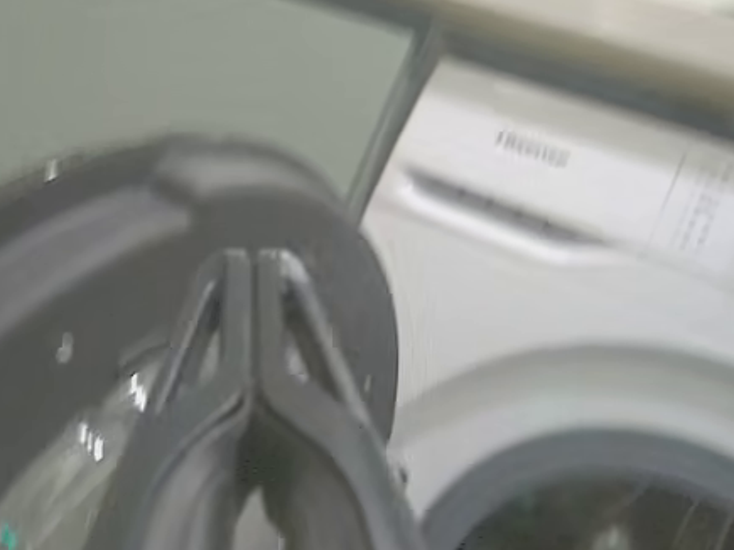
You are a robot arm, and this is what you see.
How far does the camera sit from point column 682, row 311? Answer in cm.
59.8 centimeters
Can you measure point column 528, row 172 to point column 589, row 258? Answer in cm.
7.7 centimeters
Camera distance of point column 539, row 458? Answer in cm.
62.4 centimeters
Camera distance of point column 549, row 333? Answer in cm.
61.1 centimeters
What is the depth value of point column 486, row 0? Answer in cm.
60.8 centimeters
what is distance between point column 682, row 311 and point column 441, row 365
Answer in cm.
16.9 centimeters
